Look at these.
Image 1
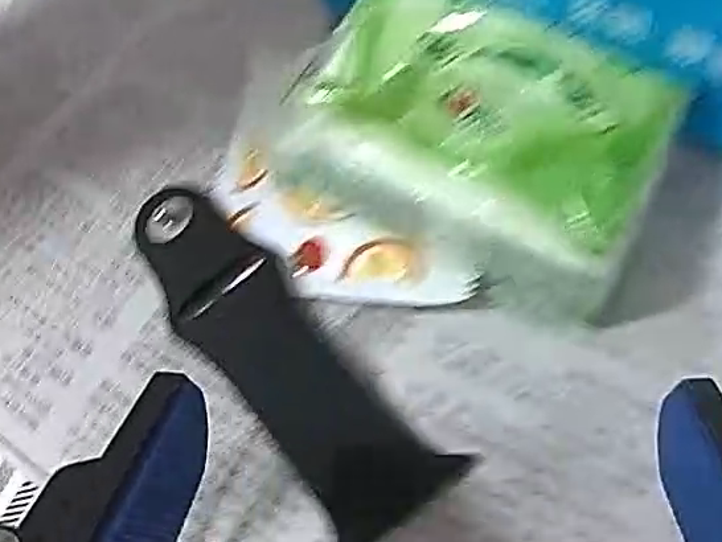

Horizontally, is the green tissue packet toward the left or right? right
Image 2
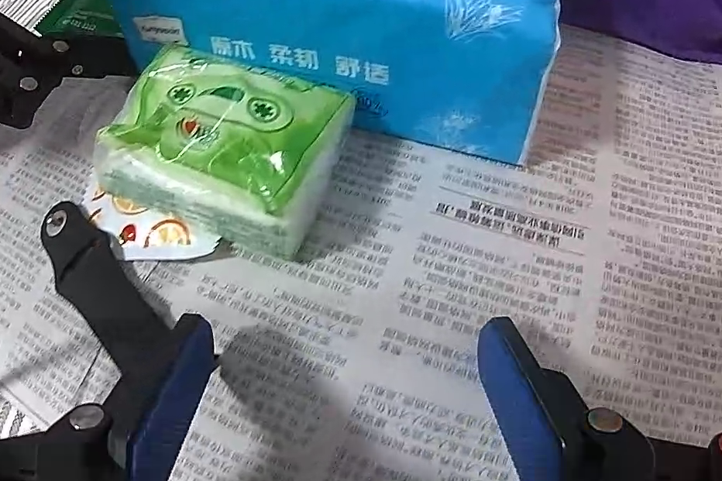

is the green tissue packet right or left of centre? left
